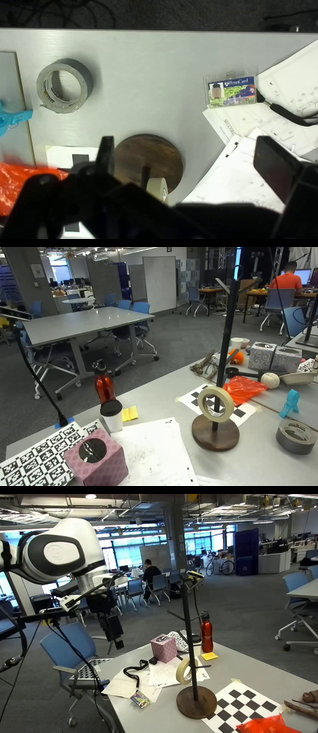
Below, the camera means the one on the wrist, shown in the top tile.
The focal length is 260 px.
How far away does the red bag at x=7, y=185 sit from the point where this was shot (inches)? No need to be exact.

25 in

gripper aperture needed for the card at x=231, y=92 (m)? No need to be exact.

0.05 m

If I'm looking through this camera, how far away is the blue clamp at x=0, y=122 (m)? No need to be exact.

0.53 m

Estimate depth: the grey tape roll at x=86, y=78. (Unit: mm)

513 mm

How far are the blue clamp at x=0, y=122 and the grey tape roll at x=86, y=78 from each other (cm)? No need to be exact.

20 cm

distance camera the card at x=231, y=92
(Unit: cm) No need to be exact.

52 cm

